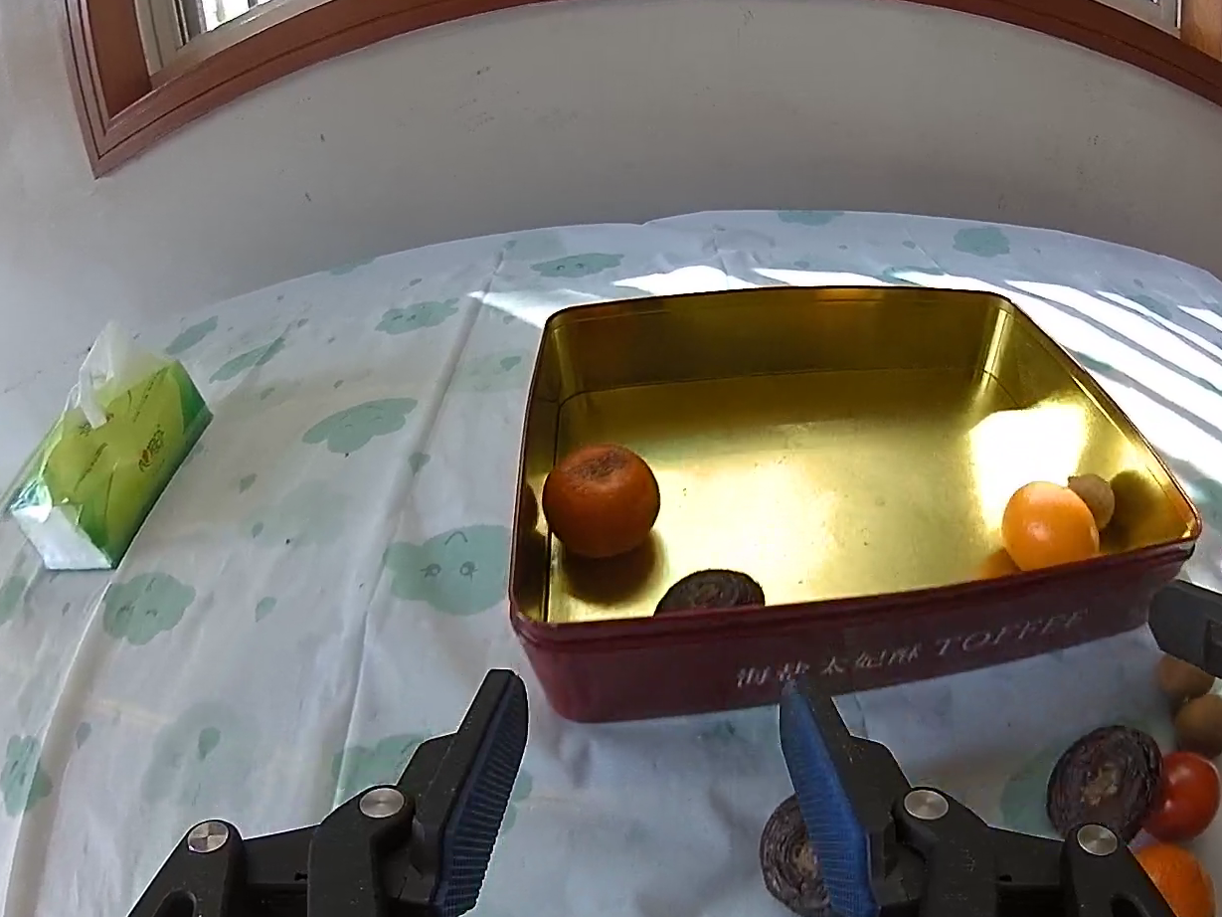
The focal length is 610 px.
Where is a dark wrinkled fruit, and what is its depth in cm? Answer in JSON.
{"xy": [709, 591], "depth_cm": 18.5}
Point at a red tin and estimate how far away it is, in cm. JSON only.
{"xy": [846, 663], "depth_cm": 16.7}
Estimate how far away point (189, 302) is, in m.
0.618
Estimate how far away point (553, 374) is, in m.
0.262
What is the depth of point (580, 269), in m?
0.422
